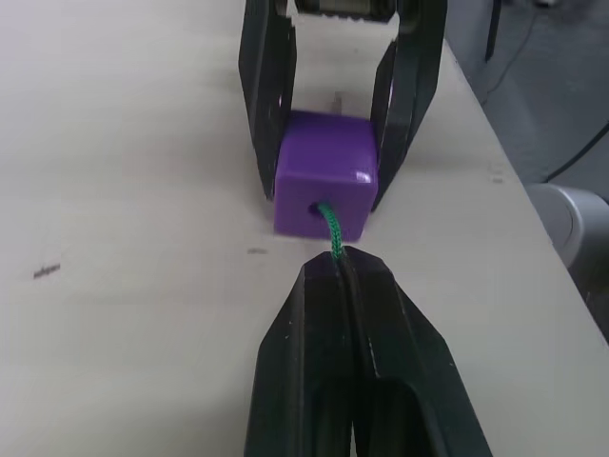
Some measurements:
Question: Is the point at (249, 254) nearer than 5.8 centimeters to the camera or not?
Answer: no

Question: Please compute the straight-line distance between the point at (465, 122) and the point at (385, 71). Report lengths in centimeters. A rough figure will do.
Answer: Best guess: 7 centimeters.

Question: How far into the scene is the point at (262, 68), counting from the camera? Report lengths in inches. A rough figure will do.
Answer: Its depth is about 4 inches.

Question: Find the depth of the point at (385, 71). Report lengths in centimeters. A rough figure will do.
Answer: I'd estimate 11 centimeters.

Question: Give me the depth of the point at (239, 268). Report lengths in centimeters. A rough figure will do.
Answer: The depth is 12 centimeters.

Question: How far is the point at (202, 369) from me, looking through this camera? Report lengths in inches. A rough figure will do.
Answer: 4 inches or so.

